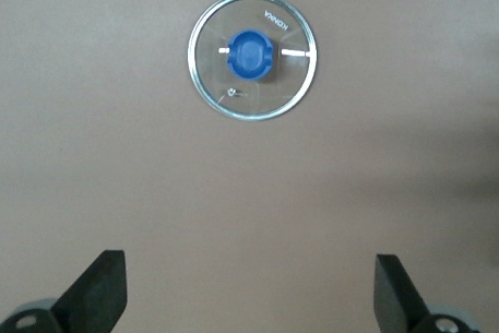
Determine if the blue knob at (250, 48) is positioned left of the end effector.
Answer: Yes.
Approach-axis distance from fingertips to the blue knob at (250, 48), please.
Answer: Around 36.7 centimetres.
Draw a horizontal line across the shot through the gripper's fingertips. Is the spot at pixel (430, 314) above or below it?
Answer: Below.
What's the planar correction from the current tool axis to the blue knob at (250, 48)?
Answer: Left by 2.3 centimetres, up by 11.6 centimetres.
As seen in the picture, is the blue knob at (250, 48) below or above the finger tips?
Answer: Above.
